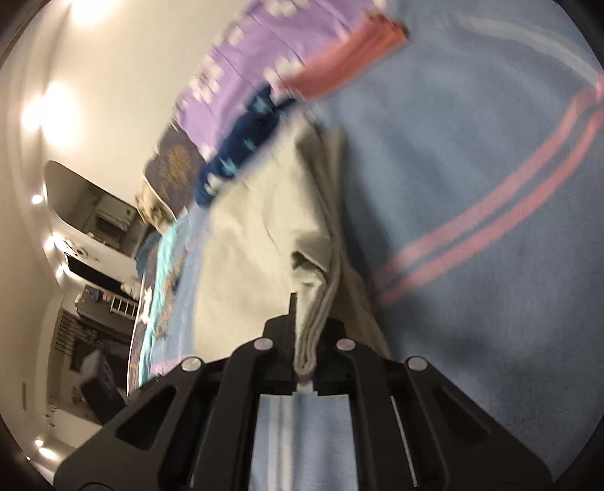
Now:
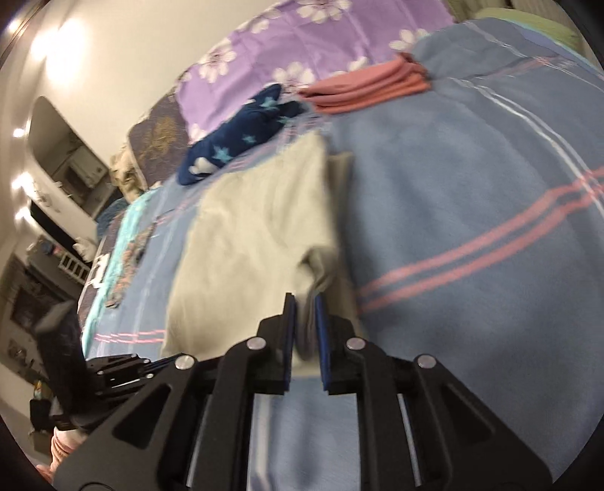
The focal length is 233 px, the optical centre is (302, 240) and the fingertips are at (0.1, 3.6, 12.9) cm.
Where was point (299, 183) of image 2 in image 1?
[291, 176]
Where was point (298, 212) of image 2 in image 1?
[291, 206]
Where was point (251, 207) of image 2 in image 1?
[257, 212]
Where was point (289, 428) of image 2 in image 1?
[314, 439]
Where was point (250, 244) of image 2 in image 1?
[256, 251]
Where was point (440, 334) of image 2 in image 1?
[470, 324]
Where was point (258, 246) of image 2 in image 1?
[263, 250]
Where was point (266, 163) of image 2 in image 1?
[265, 164]
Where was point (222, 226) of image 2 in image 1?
[234, 238]
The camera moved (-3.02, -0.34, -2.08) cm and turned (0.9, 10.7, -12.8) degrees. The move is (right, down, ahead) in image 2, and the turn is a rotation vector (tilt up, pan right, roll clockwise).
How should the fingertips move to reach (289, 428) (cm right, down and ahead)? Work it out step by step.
In image 1: (314, 439)
Lens distortion: too large to triangulate
Depth ≈ 11.9 cm
Right of the camera ≈ -0.9 cm
Down from the camera ≈ 12.7 cm
Offset = (right, down, depth) - fingertips = (-0.9, 12.7, 11.9) - (0.1, 3.6, 12.9) = (-1.0, 9.1, -1.0) cm
If I closed now, would that point be between the fingertips? no
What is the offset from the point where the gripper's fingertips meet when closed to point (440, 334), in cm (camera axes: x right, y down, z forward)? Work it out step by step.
In image 1: (470, 324)
Lens distortion: large, but it mostly cancels out here
Without the rotation = (470, 324) rotated by (-0.9, -10.7, 12.8) degrees = (392, 347)
Disparity in x = 392 - 440 = -48 px
Pixels from centre = 392 - 302 = 90 px
Depth = (focal length · move right - pixels from centre · move ahead) / disparity = (233 · (-3.02) - 90 · (-2.08)) / (-48) = (-703.66 - (-187.2)) / (-48) = -516.46 / (-48) = 10.8 cm
Right of the camera ≈ 8.0 cm
Down from the camera ≈ 5.4 cm
Offset = (right, down, depth) - fingertips = (8.0, 5.4, 10.8) - (0.1, 3.6, 12.9) = (7.9, 1.8, -2.1) cm
If I closed now, would that point be between the fingertips? no
